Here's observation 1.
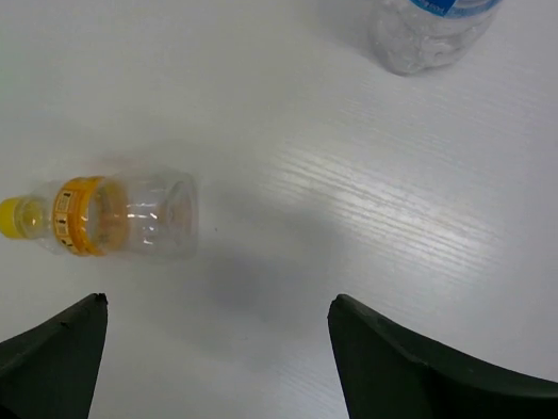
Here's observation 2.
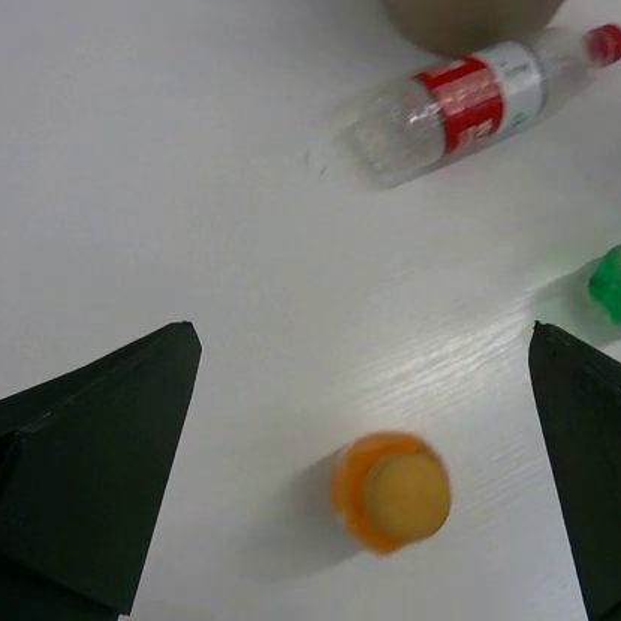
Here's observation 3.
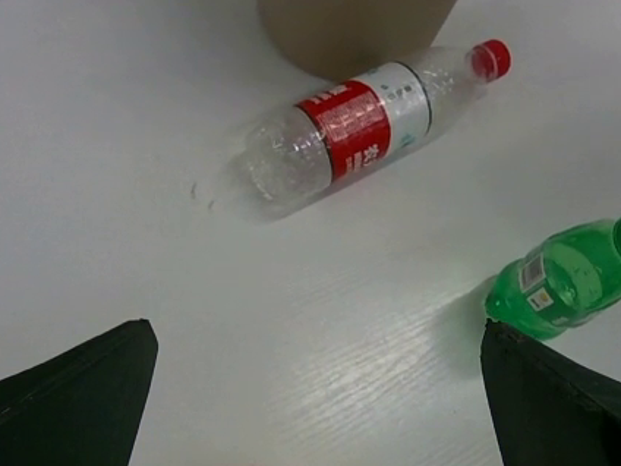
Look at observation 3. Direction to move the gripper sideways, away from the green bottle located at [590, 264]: left.
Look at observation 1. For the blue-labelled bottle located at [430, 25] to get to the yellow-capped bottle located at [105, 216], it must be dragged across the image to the left.
